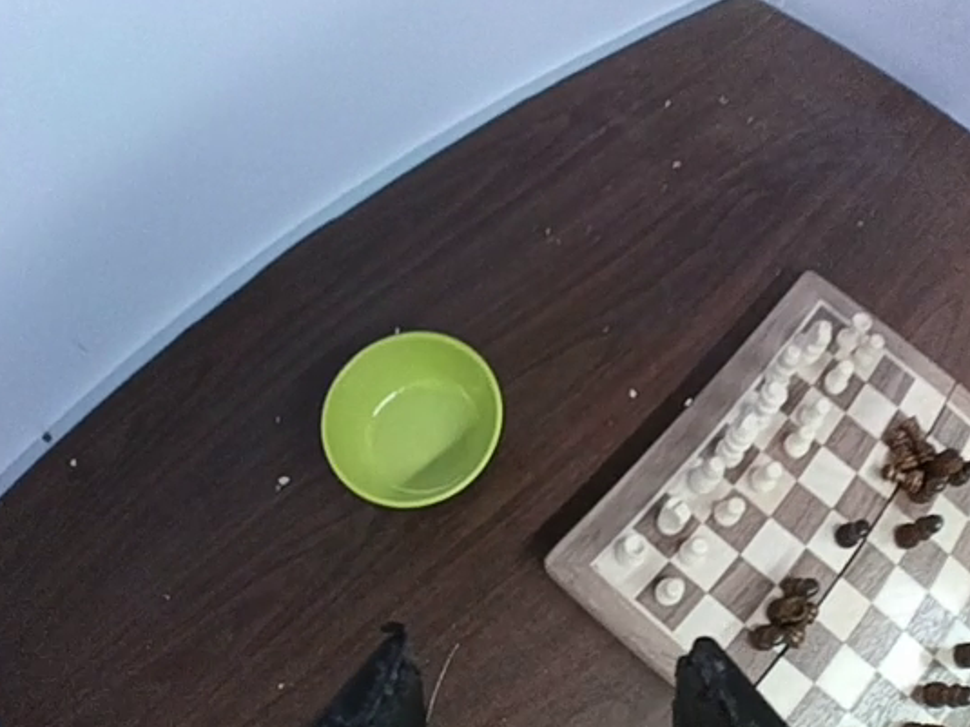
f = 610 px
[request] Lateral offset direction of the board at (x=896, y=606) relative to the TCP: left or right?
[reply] Right.
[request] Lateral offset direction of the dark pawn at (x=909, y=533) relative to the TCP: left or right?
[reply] Right.
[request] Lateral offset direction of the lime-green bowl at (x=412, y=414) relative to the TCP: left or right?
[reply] Left.
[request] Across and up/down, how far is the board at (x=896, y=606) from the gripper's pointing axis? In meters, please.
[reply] Right 0.215m, down 0.186m.
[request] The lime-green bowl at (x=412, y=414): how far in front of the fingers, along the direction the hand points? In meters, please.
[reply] 0.284m.
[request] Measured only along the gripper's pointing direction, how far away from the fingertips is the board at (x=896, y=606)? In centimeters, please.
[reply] 15.9cm.
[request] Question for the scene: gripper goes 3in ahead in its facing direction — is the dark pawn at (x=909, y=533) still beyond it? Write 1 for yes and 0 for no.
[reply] 1
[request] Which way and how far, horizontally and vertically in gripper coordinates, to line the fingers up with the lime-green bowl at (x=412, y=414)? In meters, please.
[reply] Left 0.092m, down 0.117m.
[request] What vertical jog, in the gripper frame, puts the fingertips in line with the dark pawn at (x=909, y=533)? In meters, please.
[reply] Down 0.146m.
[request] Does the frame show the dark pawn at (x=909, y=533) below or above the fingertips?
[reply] Above.
